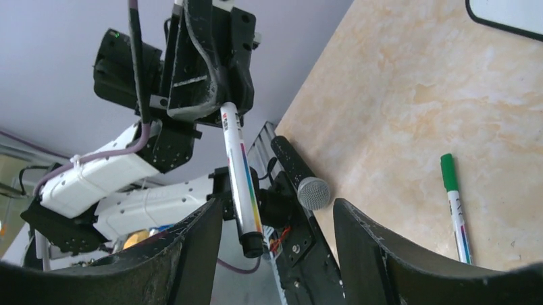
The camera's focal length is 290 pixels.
Which way should I slide the picture under the crop box to centre the whiteboard near (533, 18), right or left? left
To push the whiteboard near (533, 18) off the farther of the photo's left and right edges, which side of it do I poke, left or right? right
